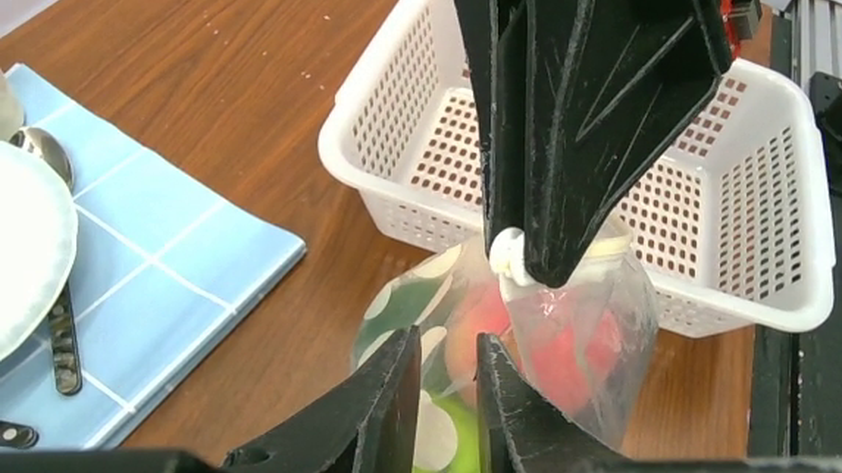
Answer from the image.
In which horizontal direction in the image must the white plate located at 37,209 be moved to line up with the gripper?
Right.
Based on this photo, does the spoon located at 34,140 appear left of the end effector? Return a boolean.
True
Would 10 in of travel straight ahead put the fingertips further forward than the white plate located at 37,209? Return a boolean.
True
